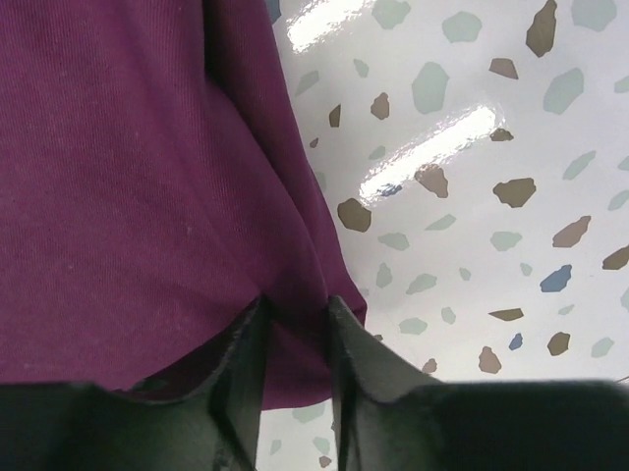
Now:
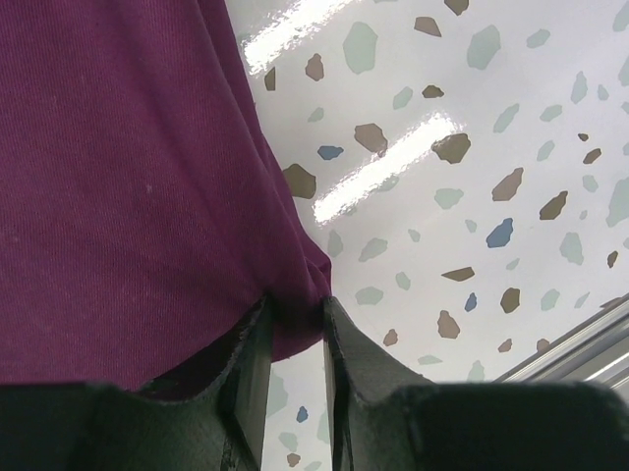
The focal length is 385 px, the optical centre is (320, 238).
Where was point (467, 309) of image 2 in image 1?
[511, 348]
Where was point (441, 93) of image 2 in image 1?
[511, 137]
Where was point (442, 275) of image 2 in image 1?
[489, 313]
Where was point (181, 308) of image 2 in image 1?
hidden
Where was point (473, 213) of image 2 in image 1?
[529, 257]
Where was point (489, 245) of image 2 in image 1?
[543, 290]
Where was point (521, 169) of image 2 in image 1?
[588, 217]
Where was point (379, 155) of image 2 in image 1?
[438, 195]
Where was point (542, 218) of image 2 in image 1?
[604, 267]
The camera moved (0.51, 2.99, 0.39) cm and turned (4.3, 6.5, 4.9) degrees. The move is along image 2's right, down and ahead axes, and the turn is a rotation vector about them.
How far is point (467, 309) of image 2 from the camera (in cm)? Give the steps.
Match in image 1: (511, 348)
Lens distortion: small
With the camera's turn undone = (511, 348) rotated by (-4.3, -6.5, -4.9) degrees = (472, 359)
Parallax in y = 359 − 309 = 50 px
Pixels from centre = 359 − 238 = 121 px
Depth = (focal length × move down − pixels from centre × move ahead) ÷ parallax = (385 × 2.99 − 121 × 0.39) ÷ 50 = (1151.15 − 47.19) ÷ 50 = 1103.96 ÷ 50 = 22.1 cm
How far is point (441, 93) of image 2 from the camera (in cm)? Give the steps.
Match in image 1: (511, 137)
Lens distortion: small
With the camera's turn undone = (511, 137) rotated by (-4.3, -6.5, -4.9) degrees = (449, 158)
Parallax in y = 158 − 93 = 65 px
Pixels from centre = 158 − 238 = -80 px
Depth = (focal length × move down − pixels from centre × move ahead) ÷ parallax = (385 × 2.99 − (-80) × 0.39) ÷ 65 = (1151.15 − (-31.2)) ÷ 65 = 1182.35 ÷ 65 = 18.2 cm
